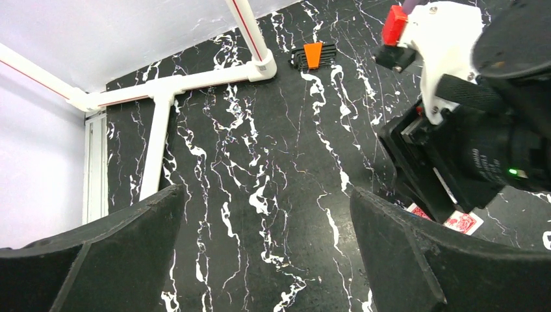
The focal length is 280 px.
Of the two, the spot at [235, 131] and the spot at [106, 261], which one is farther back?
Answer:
The spot at [235, 131].
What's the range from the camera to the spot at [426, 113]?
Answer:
7.7 inches.
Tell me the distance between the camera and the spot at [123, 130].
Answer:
20.7 inches.
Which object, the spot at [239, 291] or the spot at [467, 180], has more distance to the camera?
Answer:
The spot at [239, 291].
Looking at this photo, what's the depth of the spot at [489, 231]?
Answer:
12.8 inches.
